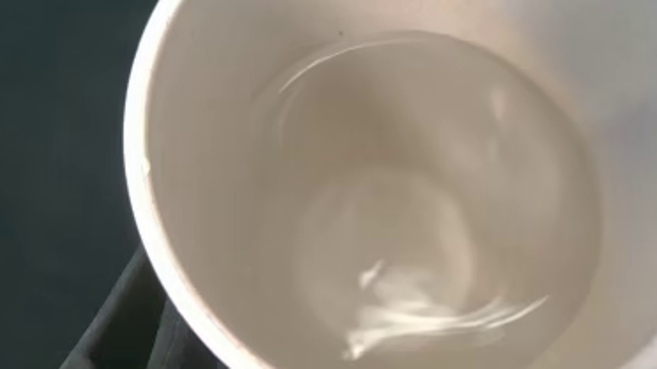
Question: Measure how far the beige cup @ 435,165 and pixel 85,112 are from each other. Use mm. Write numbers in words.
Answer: one hundred forty-five millimetres

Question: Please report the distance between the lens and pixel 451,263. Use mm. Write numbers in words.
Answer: one hundred twenty-two millimetres

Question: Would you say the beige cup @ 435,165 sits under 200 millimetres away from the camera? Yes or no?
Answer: yes

